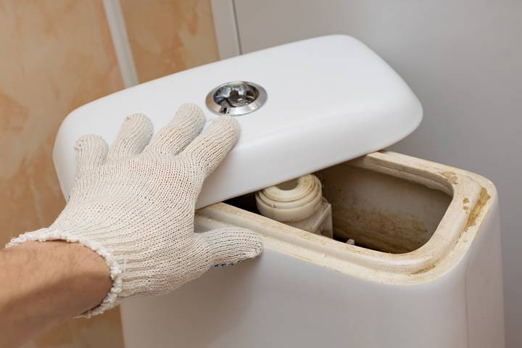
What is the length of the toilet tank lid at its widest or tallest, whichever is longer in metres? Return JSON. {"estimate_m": 0.332}
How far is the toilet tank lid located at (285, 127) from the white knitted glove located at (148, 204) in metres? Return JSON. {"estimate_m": 0.152}
